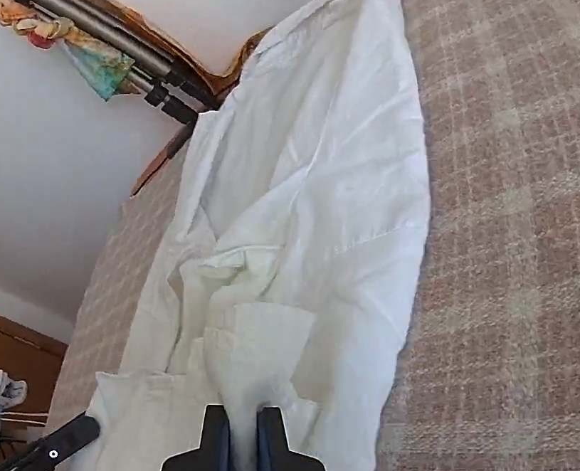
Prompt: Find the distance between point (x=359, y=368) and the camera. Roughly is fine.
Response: About 0.14 m.

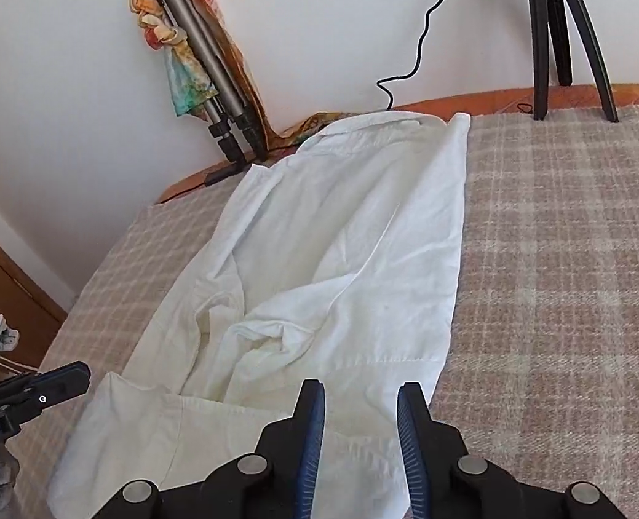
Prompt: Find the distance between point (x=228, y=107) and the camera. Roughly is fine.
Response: About 0.46 m.

